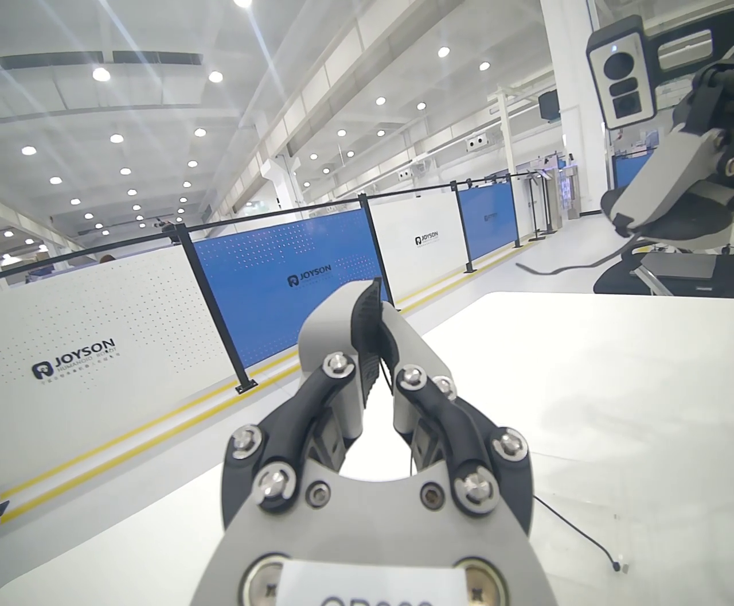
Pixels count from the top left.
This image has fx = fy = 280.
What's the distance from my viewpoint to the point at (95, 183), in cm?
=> 456.9cm.
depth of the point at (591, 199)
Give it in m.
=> 3.600m.
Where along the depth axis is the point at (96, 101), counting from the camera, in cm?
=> 328.2cm.
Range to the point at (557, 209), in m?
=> 4.052m.
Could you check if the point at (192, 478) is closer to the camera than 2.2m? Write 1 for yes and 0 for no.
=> 1
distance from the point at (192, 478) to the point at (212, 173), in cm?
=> 634.2cm.
